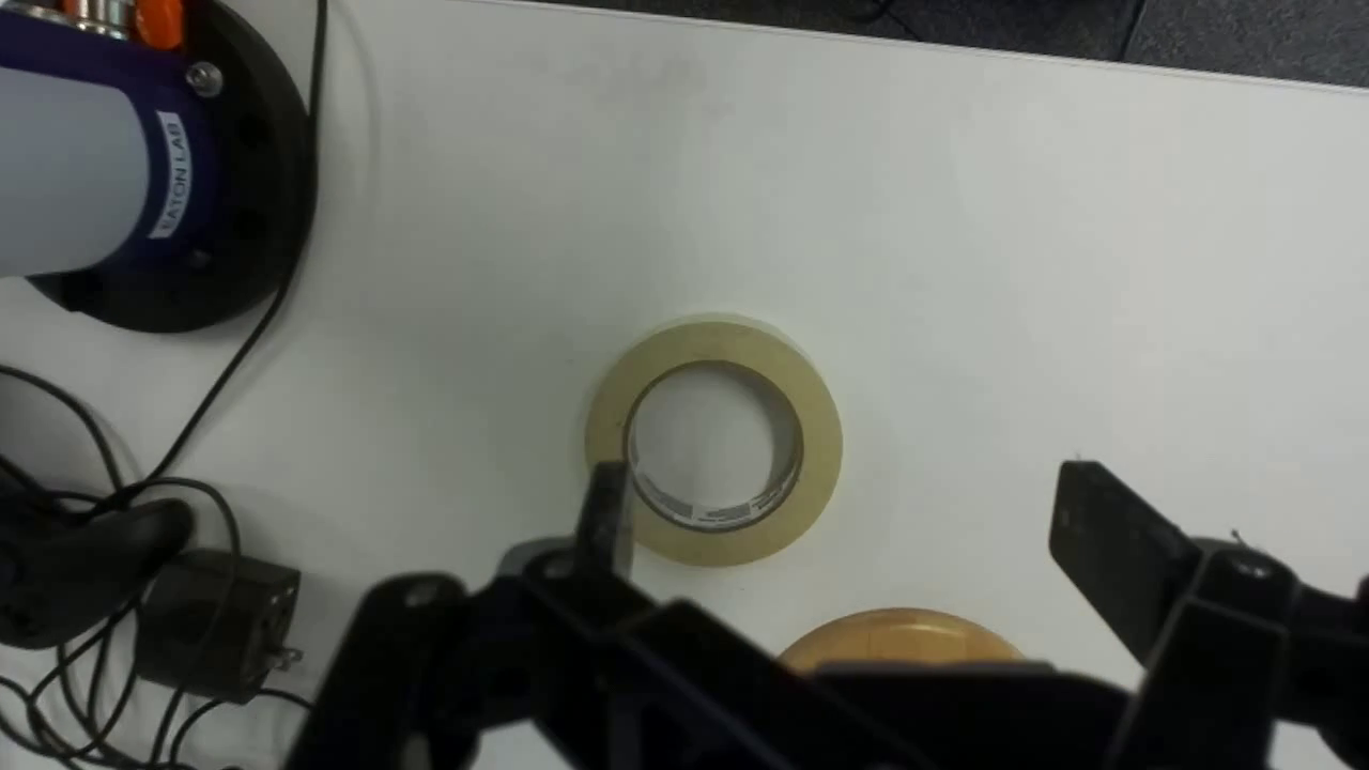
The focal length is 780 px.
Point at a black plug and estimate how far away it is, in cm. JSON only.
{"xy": [218, 619], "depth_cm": 36.7}
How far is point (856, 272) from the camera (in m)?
0.352
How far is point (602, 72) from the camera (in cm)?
34.4
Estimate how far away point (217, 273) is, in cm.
36.5
